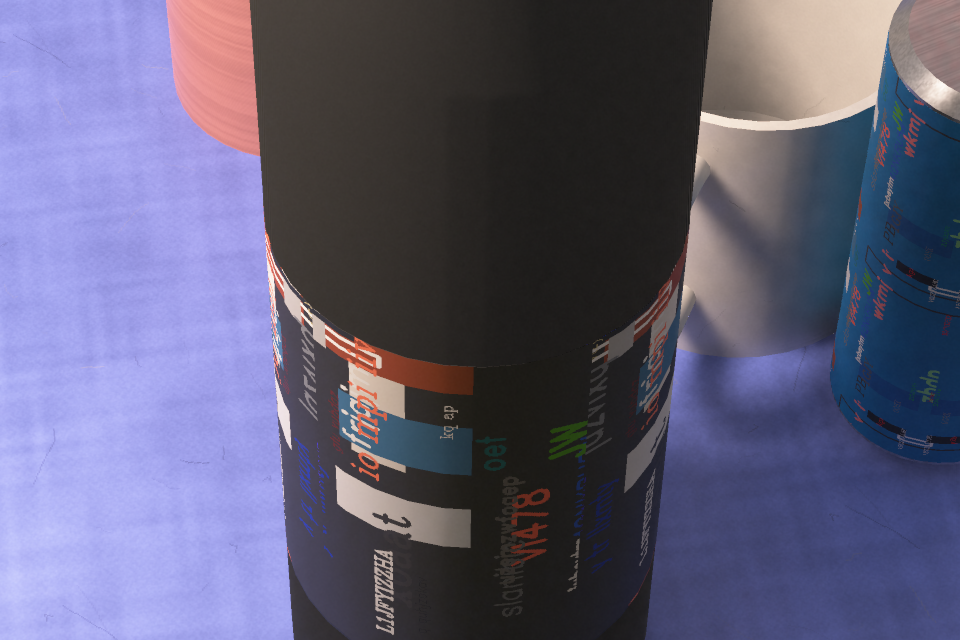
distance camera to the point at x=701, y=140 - 710 mm
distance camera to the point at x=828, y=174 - 721 mm
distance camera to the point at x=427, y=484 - 605 mm
